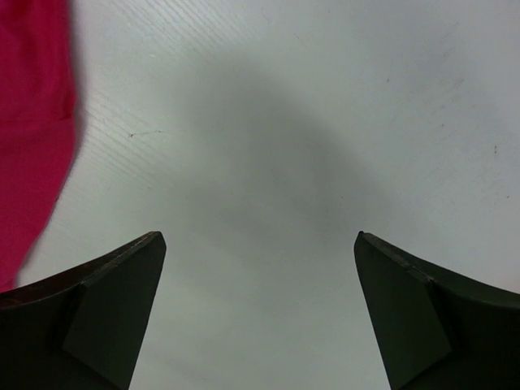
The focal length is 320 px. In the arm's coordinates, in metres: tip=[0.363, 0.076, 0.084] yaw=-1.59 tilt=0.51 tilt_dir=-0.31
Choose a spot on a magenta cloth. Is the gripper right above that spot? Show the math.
Magenta cloth: at (36, 91)
Where the gripper would land: (240, 182)
Offset right in the image ≈ -0.114 m
Offset up in the image ≈ 0.065 m
Image right, in the arm's axes = (cos(yaw), sin(yaw)) = (cos(-1.59), sin(-1.59)) = (-0.019, -1.000)
Image up, in the arm's axes = (-sin(yaw), cos(yaw)) = (1.000, -0.019)
Move = offset right × image right + offset up × image up = -0.114 × (-0.019, -1.000) + 0.065 × (1.000, -0.019) = (0.067, 0.113) m
Goal = tip + move = (0.363, 0.076) + (0.067, 0.113) = (0.430, 0.189) m
Distance to move = √(0.067² + 0.113²) = 0.131 m
Lined up (within 0.02 m)? 0.131 ≥ 0.02, so no
